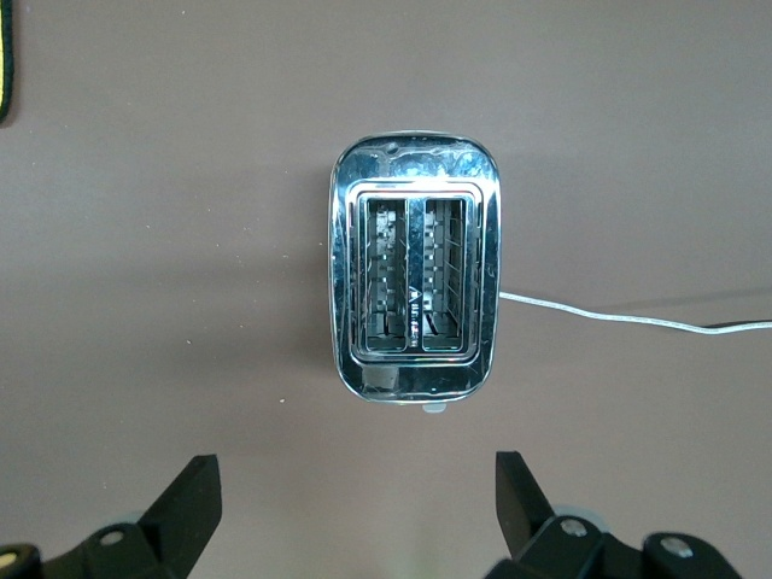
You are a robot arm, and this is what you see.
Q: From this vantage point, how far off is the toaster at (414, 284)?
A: approx. 42.7 cm
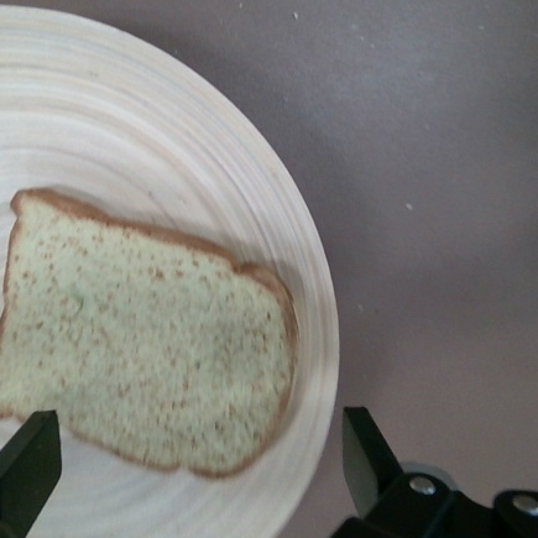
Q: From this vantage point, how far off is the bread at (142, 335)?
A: approx. 20.4 cm
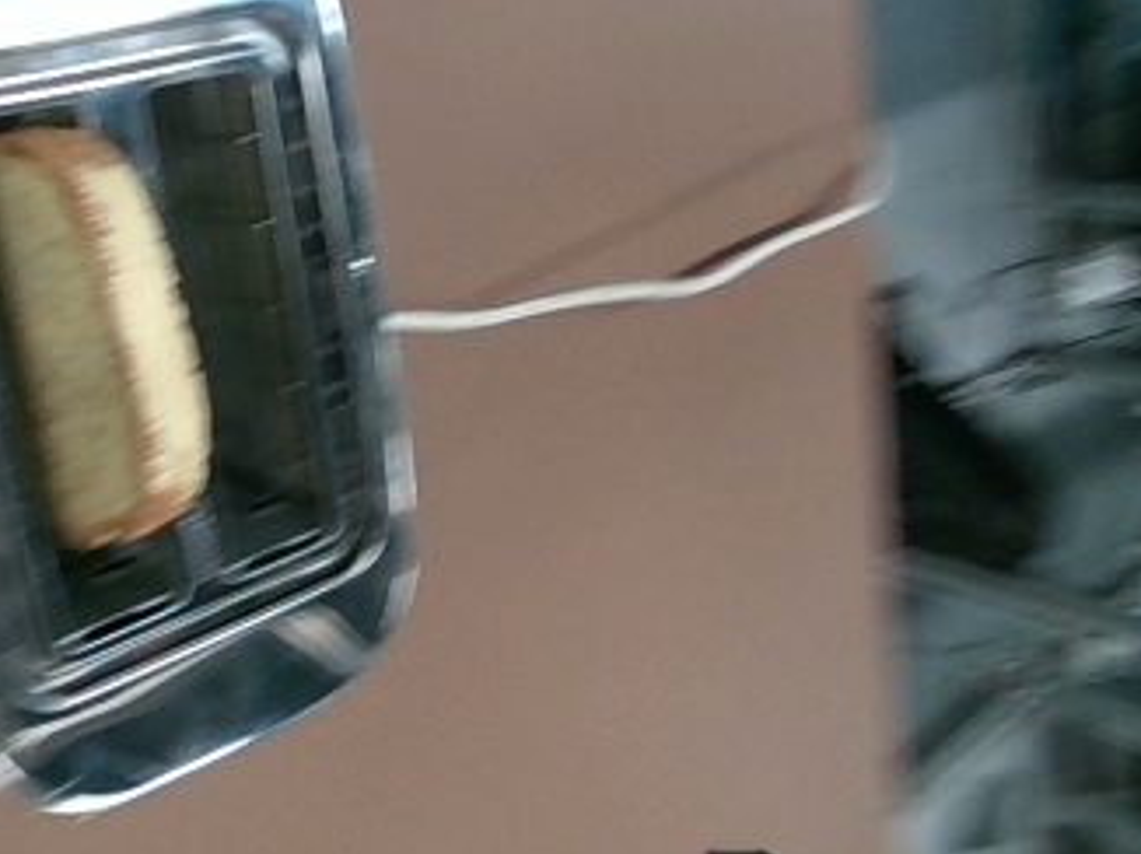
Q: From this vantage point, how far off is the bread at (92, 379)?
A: approx. 32.1 cm
